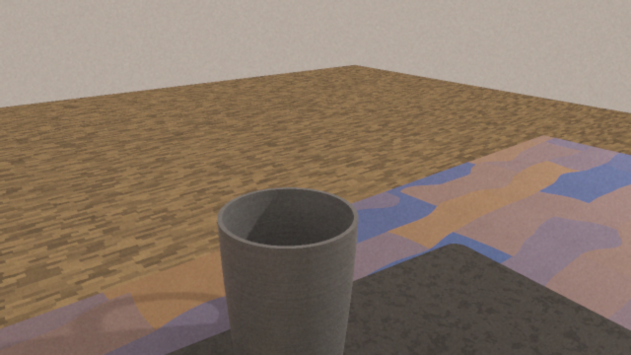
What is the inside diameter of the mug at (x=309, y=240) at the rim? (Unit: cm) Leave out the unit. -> 8.3
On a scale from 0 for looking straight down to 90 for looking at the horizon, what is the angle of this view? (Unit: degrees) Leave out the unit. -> 69
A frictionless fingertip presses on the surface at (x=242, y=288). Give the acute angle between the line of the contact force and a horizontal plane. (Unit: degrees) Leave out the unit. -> 3
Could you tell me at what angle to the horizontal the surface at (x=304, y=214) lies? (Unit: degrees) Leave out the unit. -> 88
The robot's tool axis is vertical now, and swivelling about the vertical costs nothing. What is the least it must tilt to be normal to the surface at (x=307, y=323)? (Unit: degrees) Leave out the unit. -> 86
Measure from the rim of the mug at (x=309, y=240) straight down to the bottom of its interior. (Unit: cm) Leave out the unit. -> 9.9
